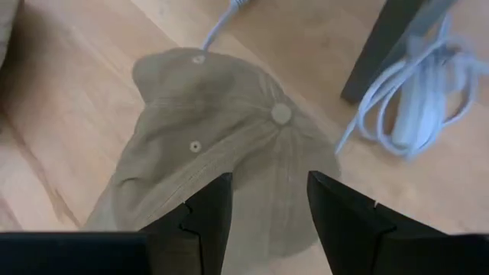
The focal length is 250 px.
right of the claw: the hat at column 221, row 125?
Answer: nope
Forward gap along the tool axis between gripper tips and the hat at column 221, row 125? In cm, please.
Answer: 6.8 cm
